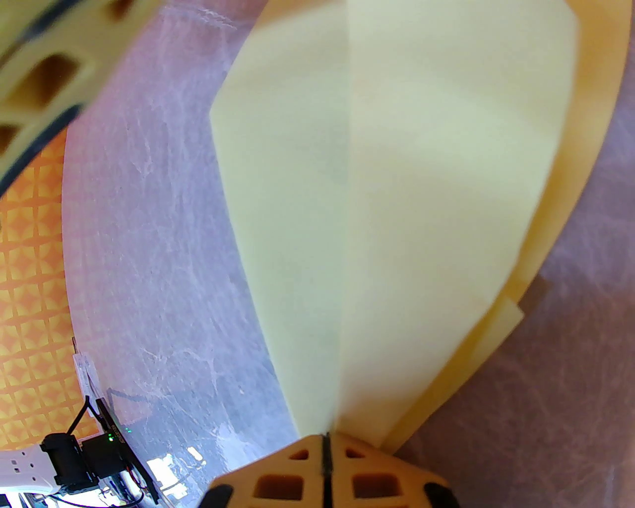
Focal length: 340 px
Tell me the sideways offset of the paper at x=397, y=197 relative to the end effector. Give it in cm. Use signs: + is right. 1.4
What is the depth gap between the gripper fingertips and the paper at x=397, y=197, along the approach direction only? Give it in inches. 0.4
